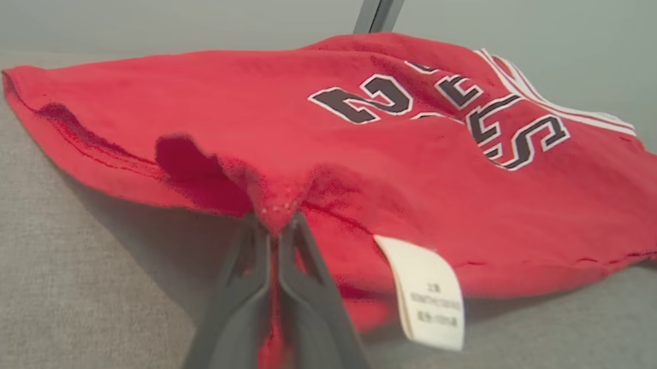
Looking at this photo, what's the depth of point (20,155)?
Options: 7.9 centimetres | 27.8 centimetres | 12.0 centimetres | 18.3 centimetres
18.3 centimetres
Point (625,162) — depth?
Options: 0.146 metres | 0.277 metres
0.277 metres
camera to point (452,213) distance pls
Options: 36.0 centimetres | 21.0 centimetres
21.0 centimetres
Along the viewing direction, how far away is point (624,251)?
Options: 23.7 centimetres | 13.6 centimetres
23.7 centimetres
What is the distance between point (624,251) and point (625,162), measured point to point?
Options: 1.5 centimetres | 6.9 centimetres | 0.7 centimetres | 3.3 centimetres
6.9 centimetres
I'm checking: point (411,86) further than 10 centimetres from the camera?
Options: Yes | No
Yes
